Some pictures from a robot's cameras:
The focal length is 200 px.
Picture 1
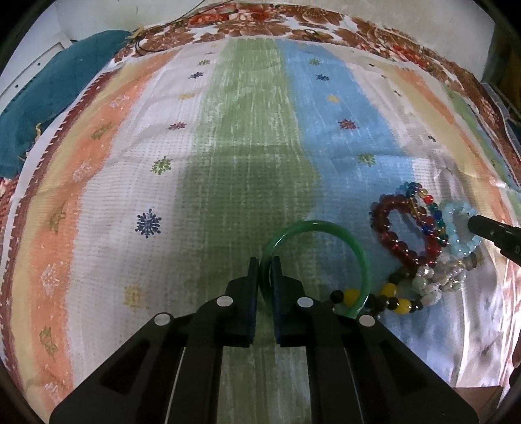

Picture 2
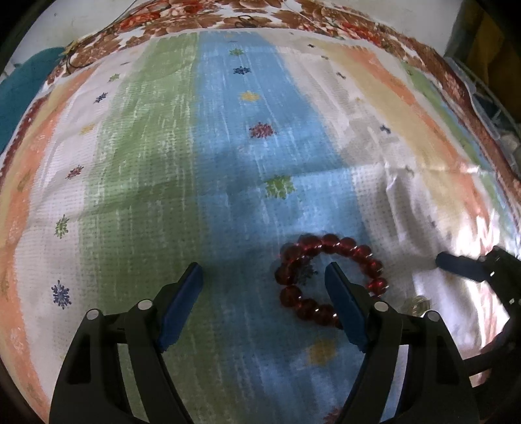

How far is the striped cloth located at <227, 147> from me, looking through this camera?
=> 15.1 centimetres
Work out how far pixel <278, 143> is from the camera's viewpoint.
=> 15.7 centimetres
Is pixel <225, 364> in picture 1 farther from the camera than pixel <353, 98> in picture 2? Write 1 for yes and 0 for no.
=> 0
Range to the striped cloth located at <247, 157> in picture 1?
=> 16.9 centimetres
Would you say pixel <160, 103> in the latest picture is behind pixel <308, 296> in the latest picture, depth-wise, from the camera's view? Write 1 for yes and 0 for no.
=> 1
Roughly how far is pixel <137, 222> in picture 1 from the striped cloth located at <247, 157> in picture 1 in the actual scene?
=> 10.8 centimetres
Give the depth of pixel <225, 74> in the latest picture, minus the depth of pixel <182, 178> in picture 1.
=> 3.7 centimetres
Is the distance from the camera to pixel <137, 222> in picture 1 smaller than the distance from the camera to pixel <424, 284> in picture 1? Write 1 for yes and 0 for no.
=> 0
